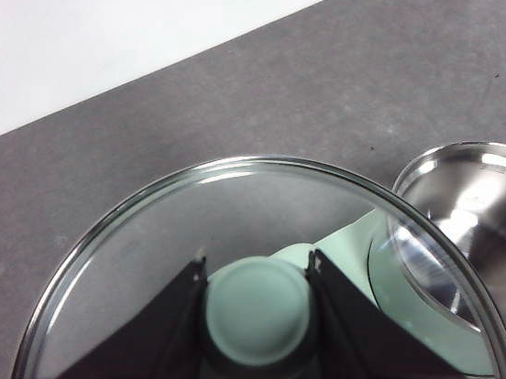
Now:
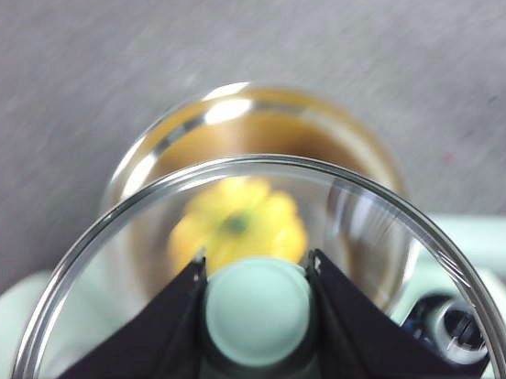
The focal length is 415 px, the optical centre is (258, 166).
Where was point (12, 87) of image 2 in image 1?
[252, 110]
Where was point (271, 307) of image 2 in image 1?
moved
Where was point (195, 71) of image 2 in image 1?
[396, 124]
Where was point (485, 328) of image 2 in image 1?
moved
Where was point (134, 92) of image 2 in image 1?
[344, 131]
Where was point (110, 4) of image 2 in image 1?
[329, 60]
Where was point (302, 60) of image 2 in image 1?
[492, 132]
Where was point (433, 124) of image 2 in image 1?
out of view
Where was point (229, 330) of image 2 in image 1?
moved
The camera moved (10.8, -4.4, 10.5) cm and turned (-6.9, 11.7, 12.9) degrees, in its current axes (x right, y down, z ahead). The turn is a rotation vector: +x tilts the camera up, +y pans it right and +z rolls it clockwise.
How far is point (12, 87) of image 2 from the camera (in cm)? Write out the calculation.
Match in image 1: (252, 110)
Lens distortion: small
Corrected for the turn = (252, 110) rotated by (6.9, -11.7, -12.9) degrees = (146, 69)
Shift in x = 146 - 12 = 134 px
Pixels from centre = 146 - 258 = -112 px
Depth = (focal length * move right - pixels from centre * move ahead) / shift = (415 * 10.8 - (-112) * 10.5) / 134 = (4482 - (-1176)) / 134 = 5658 / 134 = 42.2 cm
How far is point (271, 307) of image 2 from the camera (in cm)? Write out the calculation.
Match in image 1: it moved, so can't triangulate
Depth ~ 9.7 cm
